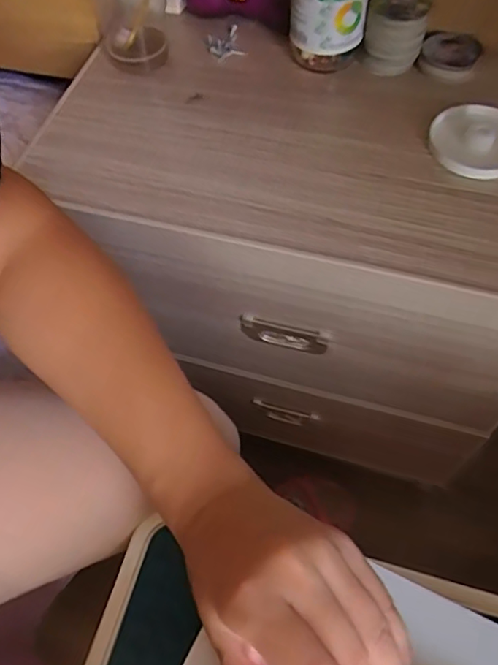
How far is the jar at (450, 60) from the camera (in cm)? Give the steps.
Endpoints: (419, 55), (481, 55)
Real span ≈ 5.0 cm
Span in pixels = 481 − 419 = 62 px
Focal length ≈ 560 px
Distance from the camera = focal length × real span / span in pixels = 560 × 5.0 / 62 = 45.2 cm
